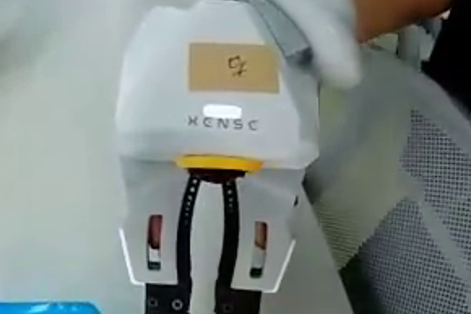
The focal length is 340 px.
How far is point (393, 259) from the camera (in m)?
0.265
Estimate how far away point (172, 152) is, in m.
0.099
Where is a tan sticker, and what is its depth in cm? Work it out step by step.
Location: (220, 65)
Edge pixels: (188, 65), (277, 69)
Size in pixels = √((277 − 188)² + (69 − 65)²) = 89 px
Physical size ≈ 2.6 cm
Distance = focal length × physical size / size in pixels = 340 × 2.6 / 89 = 9.9 cm
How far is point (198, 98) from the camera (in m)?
0.093
